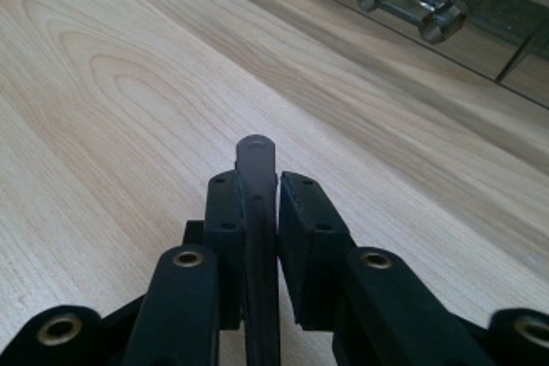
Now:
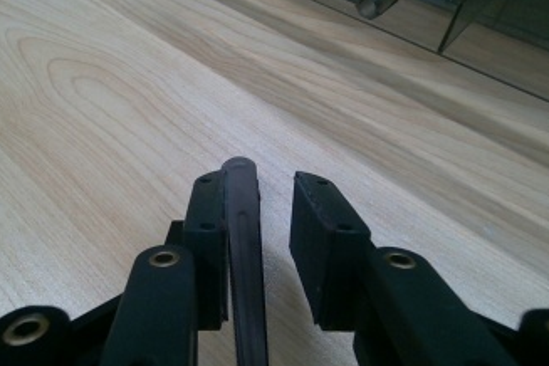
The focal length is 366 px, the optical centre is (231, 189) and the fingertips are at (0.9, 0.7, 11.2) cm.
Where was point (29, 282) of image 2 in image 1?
[74, 281]
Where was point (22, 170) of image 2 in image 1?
[66, 166]
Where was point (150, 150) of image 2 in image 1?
[194, 155]
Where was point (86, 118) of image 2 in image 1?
[130, 118]
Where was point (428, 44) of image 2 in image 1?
[487, 72]
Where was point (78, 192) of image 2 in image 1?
[122, 192]
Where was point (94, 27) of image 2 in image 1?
[137, 26]
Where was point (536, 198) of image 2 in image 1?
out of view
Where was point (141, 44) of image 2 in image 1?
[185, 46]
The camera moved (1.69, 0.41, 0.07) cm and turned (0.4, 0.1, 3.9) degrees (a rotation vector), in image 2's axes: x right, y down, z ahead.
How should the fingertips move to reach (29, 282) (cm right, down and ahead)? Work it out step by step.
In image 1: (74, 281)
Lens distortion: small
Without the rotation = (74, 281) rotated by (-0.4, -0.1, -3.9) degrees = (80, 294)
Disparity in x = 80 - 29 = 51 px
Pixels from centre = 80 - 231 = -151 px
Depth = (focal length * move right - pixels from centre * move ahead) / disparity = (366 * 1.69 - (-151) * 0.07) / 51 = (618.54 - (-10.57)) / 51 = 629.11 / 51 = 12.3 cm
Right of the camera = (x - centre x) * depth / focal length = (29 - 231) * 12.3 / 366 = -6.8 cm
Down from the camera = (y - centre y) * depth / focal length = (282 - 189) * 12.3 / 366 = 3.1 cm
Offset = (right, down, depth) - fingertips = (-6.8, 3.1, 12.3) - (0.9, 0.7, 11.2) = (-7.7, 2.4, 1.1) cm
Between the fingers? no
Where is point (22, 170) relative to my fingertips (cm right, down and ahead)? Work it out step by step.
In image 1: (66, 166)
Lens distortion: small
Without the rotation = (66, 166) rotated by (-0.4, -0.1, -3.9) degrees = (64, 180)
Disparity in x = 64 - 22 = 42 px
Pixels from centre = 64 - 231 = -167 px
Depth = (focal length * move right - pixels from centre * move ahead) / disparity = (366 * 1.69 - (-167) * 0.07) / 42 = (618.54 - (-11.69)) / 42 = 630.23 / 42 = 15.0 cm
Right of the camera = (x - centre x) * depth / focal length = (22 - 231) * 15.0 / 366 = -8.6 cm
Down from the camera = (y - centre y) * depth / focal length = (170 - 189) * 15.0 / 366 = -0.8 cm
Offset = (right, down, depth) - fingertips = (-8.6, -0.8, 15.0) - (0.9, 0.7, 11.2) = (-9.5, -1.5, 3.8) cm
Between the fingers? no
